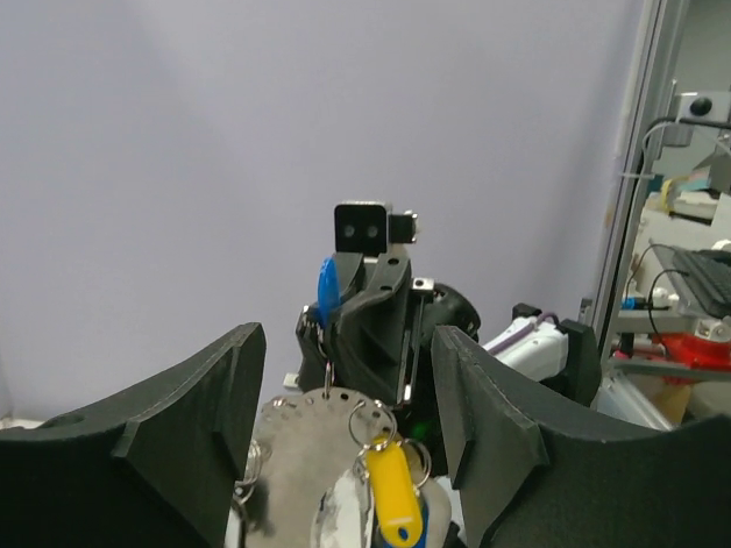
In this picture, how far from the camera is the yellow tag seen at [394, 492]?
0.205 meters
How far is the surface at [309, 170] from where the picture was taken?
0.696 meters
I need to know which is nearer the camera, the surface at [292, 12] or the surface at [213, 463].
the surface at [213, 463]
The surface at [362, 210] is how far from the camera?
0.338 meters
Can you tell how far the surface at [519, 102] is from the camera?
0.645 meters
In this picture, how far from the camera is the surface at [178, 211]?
0.734 meters
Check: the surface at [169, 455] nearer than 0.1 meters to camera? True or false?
true
